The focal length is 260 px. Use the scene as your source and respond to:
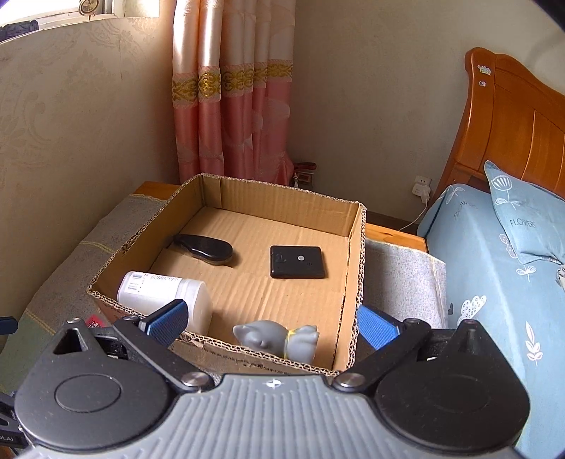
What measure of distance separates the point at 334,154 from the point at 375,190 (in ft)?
0.91

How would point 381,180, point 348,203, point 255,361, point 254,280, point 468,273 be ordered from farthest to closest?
point 381,180 → point 468,273 → point 348,203 → point 254,280 → point 255,361

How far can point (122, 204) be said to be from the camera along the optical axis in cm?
42.7

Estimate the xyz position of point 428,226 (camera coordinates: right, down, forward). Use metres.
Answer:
(0.666, -0.066, 0.996)

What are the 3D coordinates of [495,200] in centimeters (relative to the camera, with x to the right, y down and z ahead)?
(82.7, -15.7, 71.5)

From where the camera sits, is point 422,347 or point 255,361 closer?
point 422,347

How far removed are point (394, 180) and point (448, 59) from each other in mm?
658

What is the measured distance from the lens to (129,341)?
0.232 feet

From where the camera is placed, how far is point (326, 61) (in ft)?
2.91

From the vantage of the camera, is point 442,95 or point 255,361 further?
point 442,95

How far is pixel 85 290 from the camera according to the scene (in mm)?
288

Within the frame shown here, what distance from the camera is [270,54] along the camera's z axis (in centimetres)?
66.3

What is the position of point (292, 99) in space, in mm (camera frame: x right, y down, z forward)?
(77, -630, 1035)

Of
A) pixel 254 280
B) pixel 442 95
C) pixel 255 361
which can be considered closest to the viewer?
pixel 255 361

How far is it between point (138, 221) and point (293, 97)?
3.045 feet

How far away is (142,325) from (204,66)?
1.671 feet

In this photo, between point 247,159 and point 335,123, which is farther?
point 335,123

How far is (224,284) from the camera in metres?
0.30

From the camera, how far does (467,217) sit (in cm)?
71.1

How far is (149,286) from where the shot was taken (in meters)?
0.22

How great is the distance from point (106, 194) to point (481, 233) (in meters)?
0.99

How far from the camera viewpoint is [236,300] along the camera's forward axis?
0.29m

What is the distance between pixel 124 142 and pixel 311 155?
0.92m
